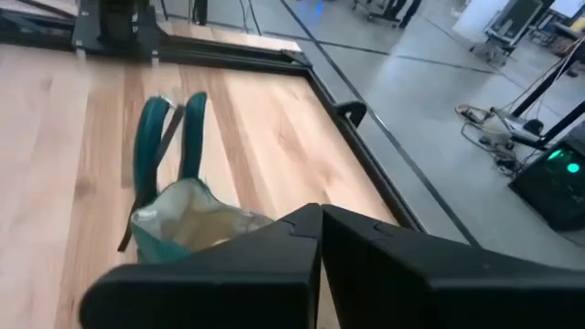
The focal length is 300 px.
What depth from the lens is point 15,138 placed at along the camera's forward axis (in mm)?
336

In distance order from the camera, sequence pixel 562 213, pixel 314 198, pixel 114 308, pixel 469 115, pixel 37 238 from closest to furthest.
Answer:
pixel 114 308 < pixel 37 238 < pixel 314 198 < pixel 562 213 < pixel 469 115

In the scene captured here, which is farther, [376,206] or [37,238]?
[376,206]

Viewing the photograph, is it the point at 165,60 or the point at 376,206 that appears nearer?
the point at 376,206

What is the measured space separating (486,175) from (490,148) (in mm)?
514

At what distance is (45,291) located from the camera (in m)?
0.247

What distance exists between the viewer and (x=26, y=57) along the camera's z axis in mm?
431

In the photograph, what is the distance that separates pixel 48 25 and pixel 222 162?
0.375 metres

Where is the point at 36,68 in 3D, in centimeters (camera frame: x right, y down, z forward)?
(-36.8, -13.9, 42.1)

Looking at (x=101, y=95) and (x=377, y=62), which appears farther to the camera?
(x=377, y=62)

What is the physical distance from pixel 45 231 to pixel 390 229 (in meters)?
0.334

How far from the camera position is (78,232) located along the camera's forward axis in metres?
0.287

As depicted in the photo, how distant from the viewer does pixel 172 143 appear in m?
0.404

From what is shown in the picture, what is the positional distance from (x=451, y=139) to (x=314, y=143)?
104.68 inches

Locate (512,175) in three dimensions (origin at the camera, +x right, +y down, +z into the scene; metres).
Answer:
(1.948, 0.089, 2.609)

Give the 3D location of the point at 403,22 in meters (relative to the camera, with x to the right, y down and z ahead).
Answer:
(1.726, -2.240, 4.598)

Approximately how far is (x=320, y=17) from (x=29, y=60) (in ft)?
13.064

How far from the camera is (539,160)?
238.5cm

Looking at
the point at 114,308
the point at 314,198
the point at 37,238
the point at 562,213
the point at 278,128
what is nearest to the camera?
the point at 114,308

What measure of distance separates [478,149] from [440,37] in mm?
3134

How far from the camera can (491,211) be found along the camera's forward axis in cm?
216.6

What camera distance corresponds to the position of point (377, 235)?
0.069 meters

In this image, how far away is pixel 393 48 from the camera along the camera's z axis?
392.8 centimetres
